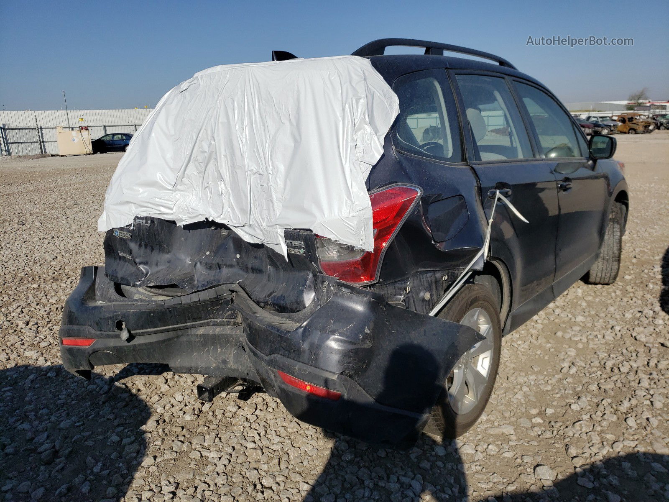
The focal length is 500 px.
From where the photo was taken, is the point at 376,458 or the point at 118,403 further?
the point at 118,403

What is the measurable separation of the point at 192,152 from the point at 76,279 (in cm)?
380

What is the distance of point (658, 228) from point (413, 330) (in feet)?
23.3

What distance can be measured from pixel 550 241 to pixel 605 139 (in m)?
1.29

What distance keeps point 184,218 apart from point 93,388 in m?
1.61

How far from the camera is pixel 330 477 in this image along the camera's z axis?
8.04ft

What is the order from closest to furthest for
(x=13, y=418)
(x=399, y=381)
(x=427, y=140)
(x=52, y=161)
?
(x=399, y=381) → (x=427, y=140) → (x=13, y=418) → (x=52, y=161)

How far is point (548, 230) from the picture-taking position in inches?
128

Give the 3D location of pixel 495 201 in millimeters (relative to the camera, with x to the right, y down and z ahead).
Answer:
(852, -263, 2668)

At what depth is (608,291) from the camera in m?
4.90

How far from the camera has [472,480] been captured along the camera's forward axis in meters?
2.41

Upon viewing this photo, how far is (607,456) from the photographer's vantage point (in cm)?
255

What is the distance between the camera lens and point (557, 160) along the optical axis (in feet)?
11.3

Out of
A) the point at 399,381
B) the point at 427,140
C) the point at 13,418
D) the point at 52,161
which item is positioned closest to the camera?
the point at 399,381

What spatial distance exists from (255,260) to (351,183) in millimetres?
651

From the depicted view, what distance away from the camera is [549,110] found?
3.74 metres

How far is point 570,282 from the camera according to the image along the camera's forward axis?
398 cm

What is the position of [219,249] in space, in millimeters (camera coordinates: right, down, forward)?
(-584, -10, 2553)

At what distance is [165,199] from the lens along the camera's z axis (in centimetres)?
250

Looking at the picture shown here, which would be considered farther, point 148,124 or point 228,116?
point 148,124

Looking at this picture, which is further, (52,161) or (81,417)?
(52,161)

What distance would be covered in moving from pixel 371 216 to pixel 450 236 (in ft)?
1.71

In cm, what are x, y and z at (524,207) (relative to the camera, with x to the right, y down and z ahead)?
(112, -26, 295)
